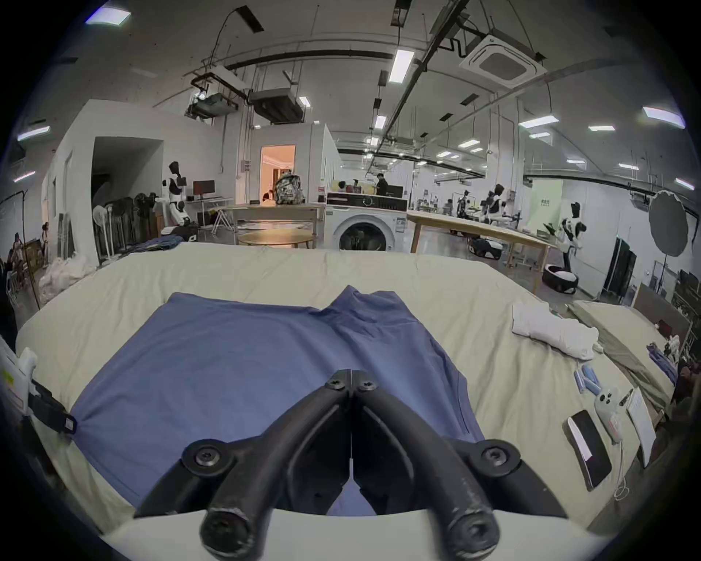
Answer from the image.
Input: Which is the more distant of pixel [276, 407] and pixel [441, 171]?
Output: That's pixel [441, 171].
Input: Hey, which is nearer the camera, pixel [455, 431] or pixel [198, 157]?
Output: Pixel [455, 431] sits closer.
Input: Tell me if pixel [334, 127] is nearer to the camera than 4 m.
Output: No
Input: Camera distance of pixel [218, 203]?
Output: Estimated at 4.82 m.
